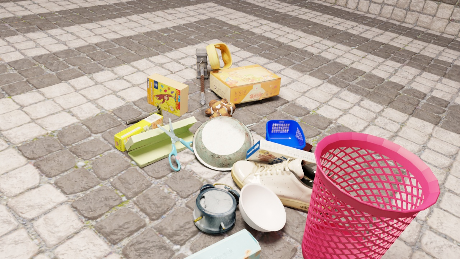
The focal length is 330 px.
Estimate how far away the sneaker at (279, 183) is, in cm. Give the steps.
Edges: (231, 169), (312, 190)
Real size across the view ~ 18.6 cm
Apparent size = sqrt((312 - 231)**2 + (190 - 169)**2) = 84 px
Distance from the camera = focal length * real size / apparent size = 330 * 18.6 / 84 = 73.1 cm
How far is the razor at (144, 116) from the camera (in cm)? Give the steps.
Edges: (126, 121), (162, 112)
Real size across the view ~ 10.6 cm
Apparent size = sqrt((162 - 126)**2 + (121 - 112)**2) = 37 px
Distance from the camera = focal length * real size / apparent size = 330 * 10.6 / 37 = 94.5 cm
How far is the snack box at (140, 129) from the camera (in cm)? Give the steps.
Edges: (115, 145), (163, 118)
Real size across the view ~ 14.5 cm
Apparent size = sqrt((163 - 115)**2 + (145 - 118)**2) = 55 px
Distance from the camera = focal length * real size / apparent size = 330 * 14.5 / 55 = 87.0 cm
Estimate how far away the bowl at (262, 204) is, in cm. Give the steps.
Edges: (260, 185), (261, 231)
Real size across the view ~ 9.5 cm
Apparent size = sqrt((261 - 260)**2 + (231 - 185)**2) = 46 px
Distance from the camera = focal length * real size / apparent size = 330 * 9.5 / 46 = 68.2 cm
